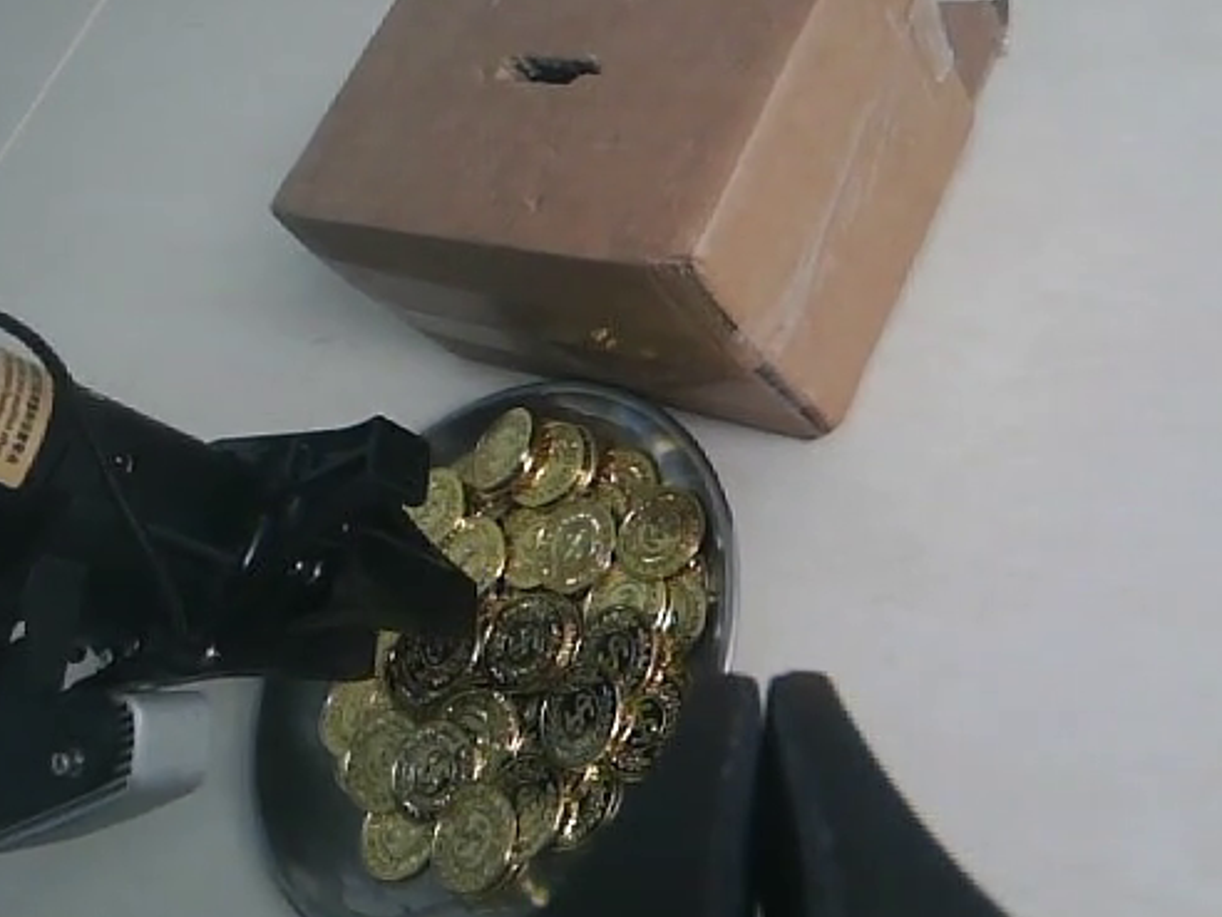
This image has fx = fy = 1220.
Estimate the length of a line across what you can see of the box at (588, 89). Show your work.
Real size ≈ 21.6 cm
Endpoints: (395, 3), (923, 239)
Size in the image = √((923 − 395)² + (239 − 3)²) = 578 px
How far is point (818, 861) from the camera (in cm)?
8.3
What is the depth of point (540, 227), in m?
0.362
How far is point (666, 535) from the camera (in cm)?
41.3
